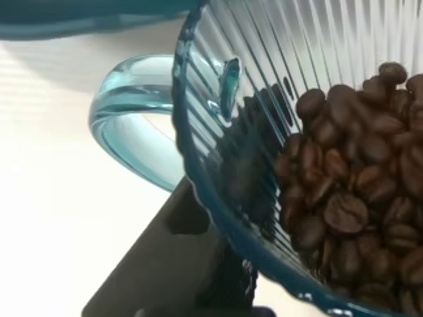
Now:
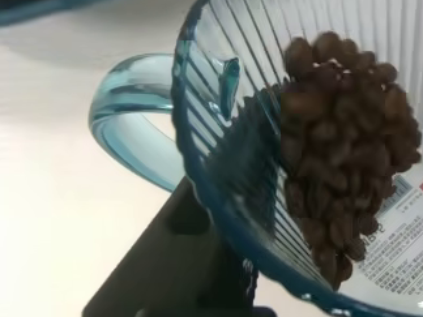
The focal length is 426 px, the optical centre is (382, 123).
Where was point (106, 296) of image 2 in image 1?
on the gripper
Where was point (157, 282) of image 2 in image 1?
on the gripper
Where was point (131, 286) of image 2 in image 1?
on the gripper
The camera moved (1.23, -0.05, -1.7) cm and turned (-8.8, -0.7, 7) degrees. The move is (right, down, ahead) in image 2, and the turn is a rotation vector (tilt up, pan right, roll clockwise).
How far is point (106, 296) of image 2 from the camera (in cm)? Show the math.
In image 1: it moves with the camera, so can't triangulate
Estimated depth ≈ 6.6 cm
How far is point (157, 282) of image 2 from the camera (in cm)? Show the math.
In image 1: it moves with the camera, so can't triangulate
Estimated depth ≈ 6.9 cm
